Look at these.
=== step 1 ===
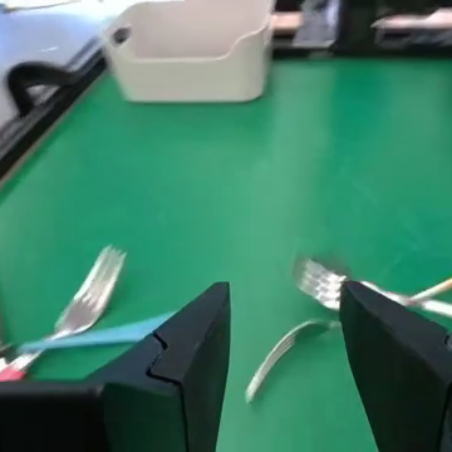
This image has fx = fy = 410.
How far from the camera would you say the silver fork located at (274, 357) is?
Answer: 10.0 inches
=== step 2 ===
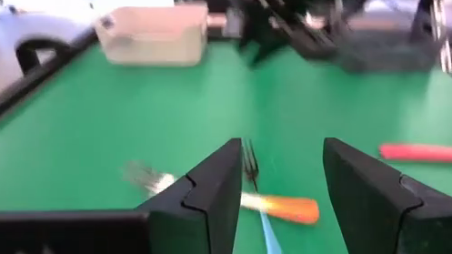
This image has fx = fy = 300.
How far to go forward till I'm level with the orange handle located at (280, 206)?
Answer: 5.4 inches
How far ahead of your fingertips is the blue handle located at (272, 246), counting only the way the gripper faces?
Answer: 4.0 inches
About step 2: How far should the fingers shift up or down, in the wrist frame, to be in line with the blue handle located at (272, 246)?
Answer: 6.0 inches down
